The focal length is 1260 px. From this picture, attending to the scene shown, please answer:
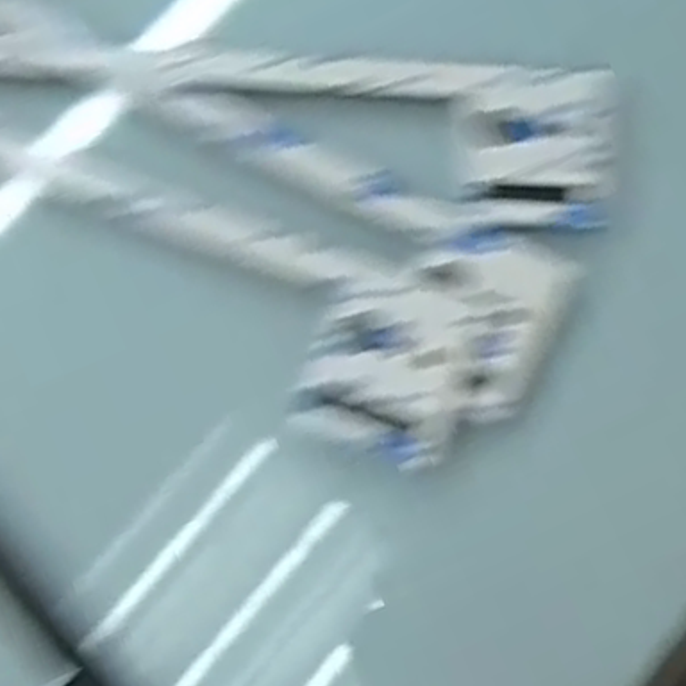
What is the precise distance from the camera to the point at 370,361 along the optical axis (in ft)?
1.05

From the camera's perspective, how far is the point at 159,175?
33.5cm

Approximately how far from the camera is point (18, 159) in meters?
0.34

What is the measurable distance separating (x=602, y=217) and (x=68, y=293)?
14.1cm

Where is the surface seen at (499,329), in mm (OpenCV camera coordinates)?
(39, -4, 321)

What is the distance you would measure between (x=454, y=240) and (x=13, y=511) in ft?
0.42

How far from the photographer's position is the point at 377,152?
33.1cm

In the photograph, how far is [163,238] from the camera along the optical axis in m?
0.33

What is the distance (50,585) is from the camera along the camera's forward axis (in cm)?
31.1

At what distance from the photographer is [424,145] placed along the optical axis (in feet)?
1.09

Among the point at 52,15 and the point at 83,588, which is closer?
the point at 83,588

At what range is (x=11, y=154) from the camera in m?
0.34

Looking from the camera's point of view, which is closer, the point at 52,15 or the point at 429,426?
the point at 429,426

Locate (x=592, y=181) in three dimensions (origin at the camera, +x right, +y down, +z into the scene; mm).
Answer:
(65, -43, 328)

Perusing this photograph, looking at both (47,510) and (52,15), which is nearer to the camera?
(47,510)

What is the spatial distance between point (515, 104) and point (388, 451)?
0.10 meters

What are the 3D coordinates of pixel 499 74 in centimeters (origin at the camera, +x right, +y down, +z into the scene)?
(4.3, -7.3, 33.8)

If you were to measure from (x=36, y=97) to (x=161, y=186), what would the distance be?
46mm

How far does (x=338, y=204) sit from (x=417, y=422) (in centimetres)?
6.1

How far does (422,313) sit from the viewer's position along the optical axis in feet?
1.05

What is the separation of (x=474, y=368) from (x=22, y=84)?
0.15 meters
